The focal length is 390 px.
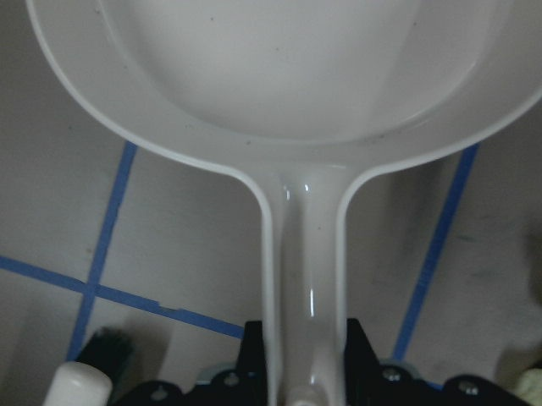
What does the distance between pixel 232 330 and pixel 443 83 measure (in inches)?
8.93

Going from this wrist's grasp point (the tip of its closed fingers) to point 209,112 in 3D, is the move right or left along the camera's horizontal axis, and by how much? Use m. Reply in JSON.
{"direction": "left", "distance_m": 0.043}

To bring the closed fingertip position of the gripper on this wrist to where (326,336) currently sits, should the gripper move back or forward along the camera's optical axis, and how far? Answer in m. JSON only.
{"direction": "back", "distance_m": 0.024}

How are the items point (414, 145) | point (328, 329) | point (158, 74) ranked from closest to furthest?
point (328, 329) < point (414, 145) < point (158, 74)

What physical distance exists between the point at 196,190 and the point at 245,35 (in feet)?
0.45

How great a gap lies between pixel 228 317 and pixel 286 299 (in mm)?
180

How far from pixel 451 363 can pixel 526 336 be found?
6.1 centimetres

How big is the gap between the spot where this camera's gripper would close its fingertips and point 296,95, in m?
0.12

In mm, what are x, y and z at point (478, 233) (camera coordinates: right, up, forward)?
(156, -22, 297)

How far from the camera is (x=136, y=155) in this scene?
29.9 cm

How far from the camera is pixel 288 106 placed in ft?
0.64

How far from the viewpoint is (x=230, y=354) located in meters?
0.31

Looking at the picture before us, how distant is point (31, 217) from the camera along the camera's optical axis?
30.5 centimetres

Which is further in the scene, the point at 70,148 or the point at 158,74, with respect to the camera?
the point at 70,148

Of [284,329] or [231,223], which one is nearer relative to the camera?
[284,329]

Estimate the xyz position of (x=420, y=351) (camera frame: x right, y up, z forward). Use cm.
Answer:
(11.5, -11.4, 30.5)

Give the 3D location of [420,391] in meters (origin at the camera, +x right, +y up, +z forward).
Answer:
(0.041, -0.051, 0.108)

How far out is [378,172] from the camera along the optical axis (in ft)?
0.48

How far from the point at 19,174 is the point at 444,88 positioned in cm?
30.2

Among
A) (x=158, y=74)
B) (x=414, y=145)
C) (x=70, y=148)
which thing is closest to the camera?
(x=414, y=145)

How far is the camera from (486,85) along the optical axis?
17.4 cm

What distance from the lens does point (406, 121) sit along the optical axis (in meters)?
0.19

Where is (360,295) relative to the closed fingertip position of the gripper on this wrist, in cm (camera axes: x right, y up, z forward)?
(5.6, -1.3, 14.3)

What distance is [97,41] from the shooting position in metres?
0.17

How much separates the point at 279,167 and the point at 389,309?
197 mm

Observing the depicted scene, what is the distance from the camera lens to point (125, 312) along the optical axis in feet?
1.01

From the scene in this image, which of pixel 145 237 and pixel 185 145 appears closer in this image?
pixel 185 145
